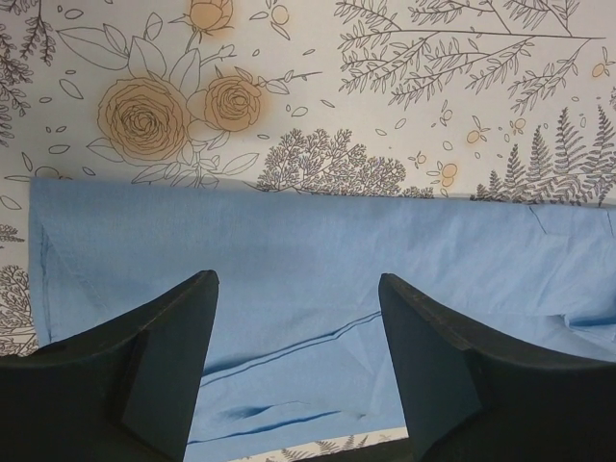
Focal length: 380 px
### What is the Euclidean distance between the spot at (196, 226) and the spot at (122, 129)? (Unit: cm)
Estimated: 5.5 cm.

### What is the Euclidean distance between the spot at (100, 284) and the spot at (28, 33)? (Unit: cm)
Estimated: 11.4 cm.

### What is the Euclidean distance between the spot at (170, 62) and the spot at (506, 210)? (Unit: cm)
Estimated: 22.8 cm.

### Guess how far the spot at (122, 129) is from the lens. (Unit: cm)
Roughly 17.0 cm from the viewpoint.

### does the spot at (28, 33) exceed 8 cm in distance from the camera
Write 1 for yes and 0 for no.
1

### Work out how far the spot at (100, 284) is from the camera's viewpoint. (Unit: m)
That's 0.193 m.

